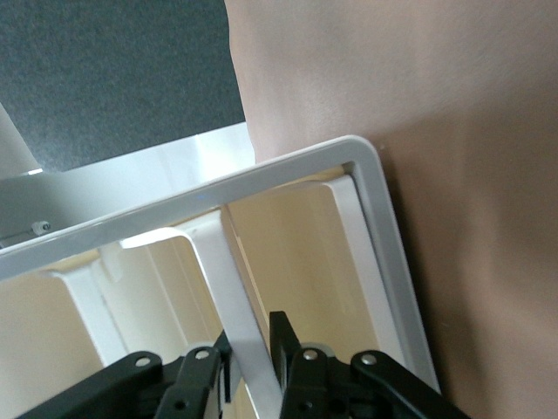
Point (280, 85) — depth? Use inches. Roughly 12.8 inches.
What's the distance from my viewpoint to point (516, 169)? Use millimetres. Roughly 104 millimetres.
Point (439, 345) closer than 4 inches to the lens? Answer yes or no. No.
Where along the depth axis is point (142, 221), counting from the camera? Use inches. Roughly 5.9 inches.
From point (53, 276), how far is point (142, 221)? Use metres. Roughly 0.053 metres.
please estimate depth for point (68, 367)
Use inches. Roughly 7.6 inches.
